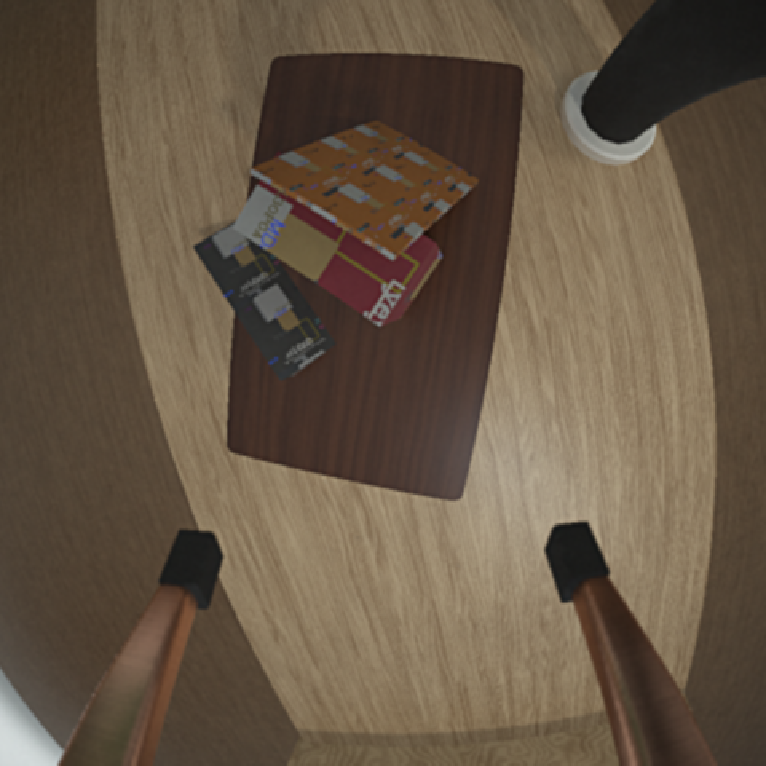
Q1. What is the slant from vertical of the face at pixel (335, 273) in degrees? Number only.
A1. 90

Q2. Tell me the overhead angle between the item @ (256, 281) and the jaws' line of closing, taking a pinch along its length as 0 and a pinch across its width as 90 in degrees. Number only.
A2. 56

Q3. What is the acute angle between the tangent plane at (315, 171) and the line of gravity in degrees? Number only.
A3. 35

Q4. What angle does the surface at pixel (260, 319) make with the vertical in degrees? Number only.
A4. 59

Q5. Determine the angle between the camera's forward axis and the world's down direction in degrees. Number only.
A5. 15

